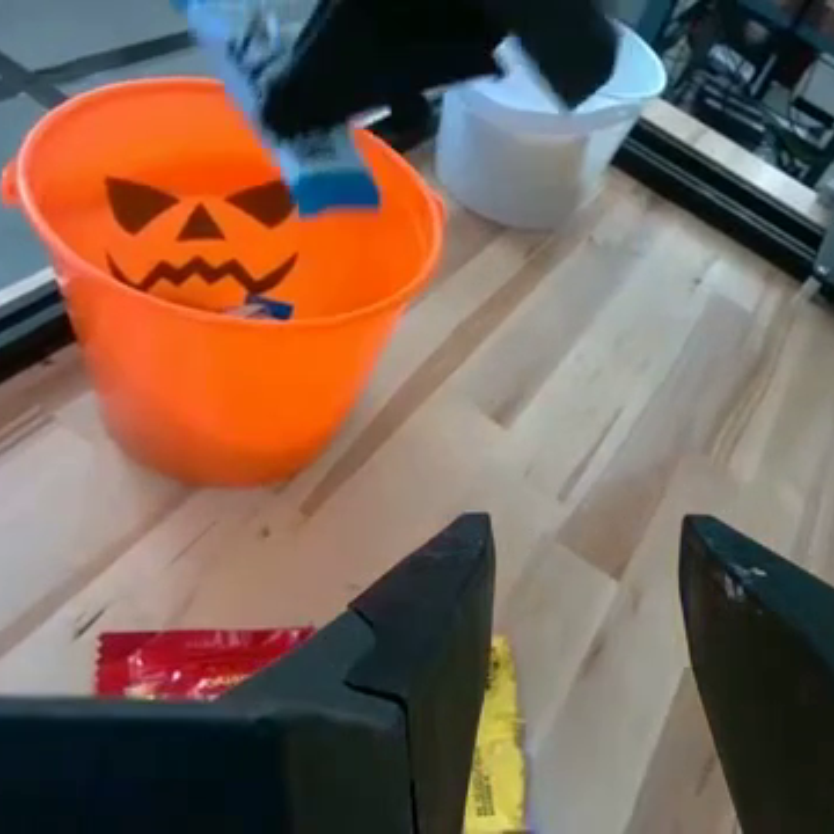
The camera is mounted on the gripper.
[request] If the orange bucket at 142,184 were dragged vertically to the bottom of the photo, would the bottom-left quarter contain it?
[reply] Yes
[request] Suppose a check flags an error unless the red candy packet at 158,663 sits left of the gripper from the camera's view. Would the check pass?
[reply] Yes
